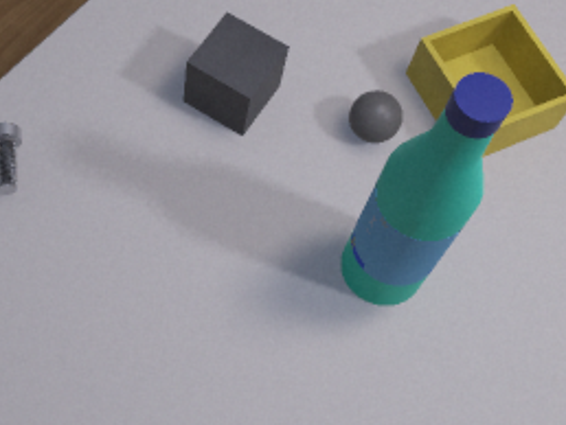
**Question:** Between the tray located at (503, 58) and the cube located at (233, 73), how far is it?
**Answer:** About 9.2 inches.

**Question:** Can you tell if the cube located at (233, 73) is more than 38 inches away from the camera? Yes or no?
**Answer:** No.

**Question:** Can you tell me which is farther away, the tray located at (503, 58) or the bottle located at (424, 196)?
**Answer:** The tray.

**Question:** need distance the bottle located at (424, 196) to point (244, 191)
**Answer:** About 7.7 inches.

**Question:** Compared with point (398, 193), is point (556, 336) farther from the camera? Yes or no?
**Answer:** Yes.

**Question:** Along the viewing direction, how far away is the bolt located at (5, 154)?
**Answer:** About 28.0 inches.

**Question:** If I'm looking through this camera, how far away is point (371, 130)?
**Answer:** About 29.5 inches.

